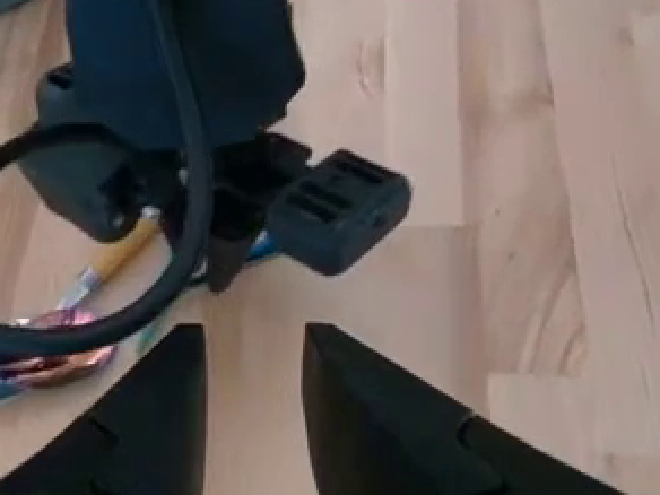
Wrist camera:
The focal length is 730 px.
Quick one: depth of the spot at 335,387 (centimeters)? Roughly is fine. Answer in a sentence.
From the viewpoint of this photo, the spot at 335,387 is 9 cm away.

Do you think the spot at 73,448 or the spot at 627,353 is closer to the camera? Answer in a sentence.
Looking at the spot at 73,448 and the spot at 627,353, the camera sits closer to the spot at 73,448.

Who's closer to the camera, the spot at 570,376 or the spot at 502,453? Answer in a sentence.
Looking at the spot at 570,376 and the spot at 502,453, the camera sits closer to the spot at 502,453.

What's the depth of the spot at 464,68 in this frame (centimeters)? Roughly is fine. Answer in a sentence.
The z-distance from the camera to the spot at 464,68 is 46 cm.

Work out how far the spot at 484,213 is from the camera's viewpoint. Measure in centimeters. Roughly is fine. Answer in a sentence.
Relative to the camera, the spot at 484,213 sits at a depth of 41 cm.

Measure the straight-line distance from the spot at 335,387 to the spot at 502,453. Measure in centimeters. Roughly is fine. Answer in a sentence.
The vector from the spot at 335,387 to the spot at 502,453 has a length of 2 cm.

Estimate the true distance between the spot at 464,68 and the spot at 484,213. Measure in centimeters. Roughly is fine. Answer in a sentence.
The spot at 464,68 and the spot at 484,213 sit about 10 cm from each other.

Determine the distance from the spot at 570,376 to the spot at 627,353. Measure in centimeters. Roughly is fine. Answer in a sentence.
Measured point to point, the spot at 570,376 and the spot at 627,353 are 3 cm apart.

